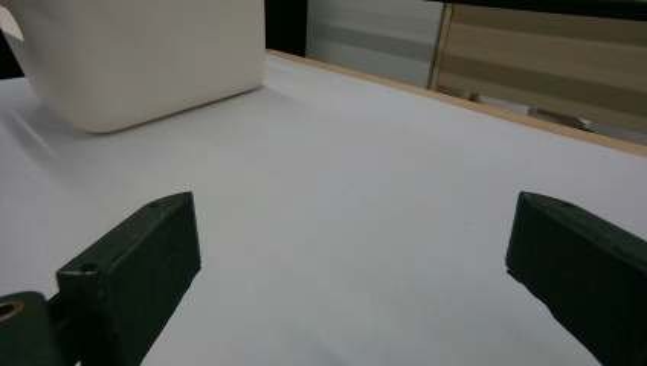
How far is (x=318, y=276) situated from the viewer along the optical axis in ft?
0.63

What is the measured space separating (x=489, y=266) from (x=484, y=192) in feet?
0.28

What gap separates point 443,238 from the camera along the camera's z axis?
223 mm

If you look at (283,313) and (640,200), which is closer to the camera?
(283,313)

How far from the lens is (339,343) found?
0.522 feet

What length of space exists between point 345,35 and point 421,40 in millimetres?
412

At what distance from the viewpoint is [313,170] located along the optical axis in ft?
0.95

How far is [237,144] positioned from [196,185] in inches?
2.97

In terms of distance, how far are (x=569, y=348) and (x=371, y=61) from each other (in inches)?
63.63

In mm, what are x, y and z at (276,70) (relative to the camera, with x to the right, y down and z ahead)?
(-76, -184, 545)

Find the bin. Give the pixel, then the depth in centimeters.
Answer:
[144,52], 32.1 centimeters

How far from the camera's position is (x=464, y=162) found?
0.31 m

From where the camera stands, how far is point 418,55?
1457mm

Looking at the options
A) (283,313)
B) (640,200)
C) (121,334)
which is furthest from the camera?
(640,200)

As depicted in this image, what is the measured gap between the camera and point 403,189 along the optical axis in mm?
269

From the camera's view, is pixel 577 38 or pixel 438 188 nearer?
pixel 438 188

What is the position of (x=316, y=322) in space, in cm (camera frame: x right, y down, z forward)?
(-0.3, 7.1, 16.9)

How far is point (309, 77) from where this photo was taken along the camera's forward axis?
0.52 meters
